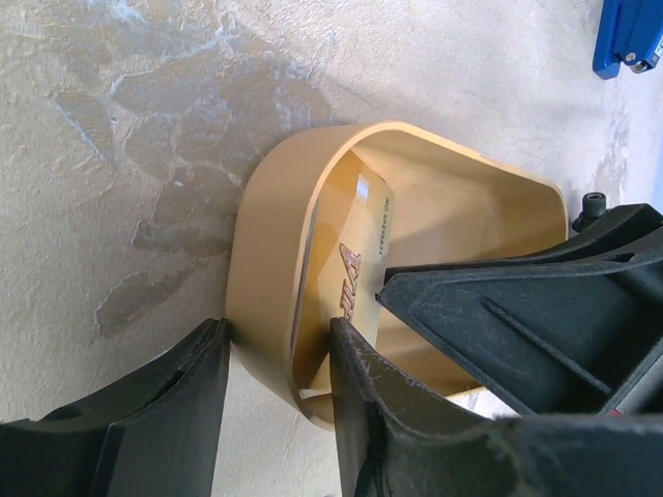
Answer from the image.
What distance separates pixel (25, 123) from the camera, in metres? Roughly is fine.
Somewhere near 0.11 metres.

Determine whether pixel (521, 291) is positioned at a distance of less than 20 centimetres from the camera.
yes

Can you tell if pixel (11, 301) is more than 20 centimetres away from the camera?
no

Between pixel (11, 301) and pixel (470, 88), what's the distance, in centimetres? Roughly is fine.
Roughly 23 centimetres in a straight line.

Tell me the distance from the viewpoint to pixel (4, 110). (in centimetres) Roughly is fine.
Close to 10 centimetres.

